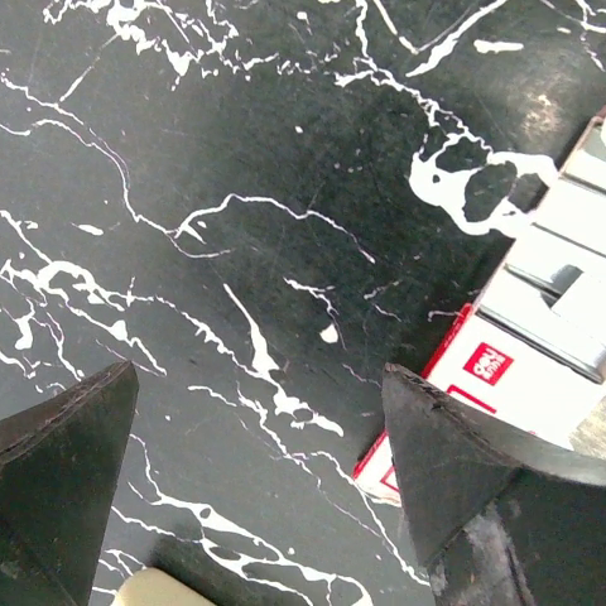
Query: Which way to the staple box near (566,303) from the tool tip, left or right?
Result: right
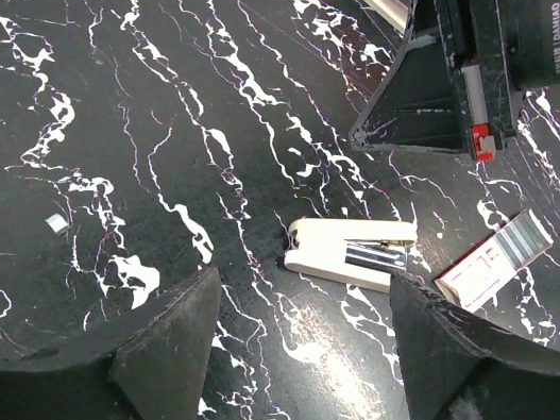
Query: Which way to the red-and-white box near (494,261) from the tool tip, left or right?
Result: right
